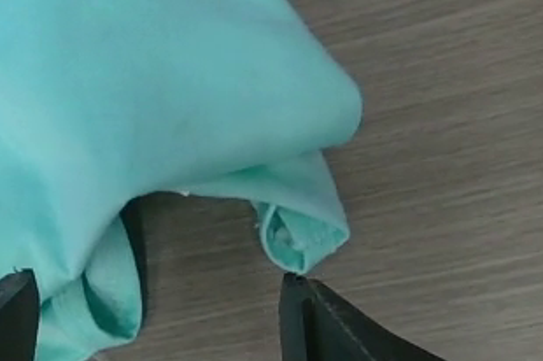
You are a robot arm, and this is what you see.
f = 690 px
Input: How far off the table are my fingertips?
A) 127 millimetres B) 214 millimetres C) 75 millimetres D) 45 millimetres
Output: A
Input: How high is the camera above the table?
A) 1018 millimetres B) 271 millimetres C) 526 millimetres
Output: B
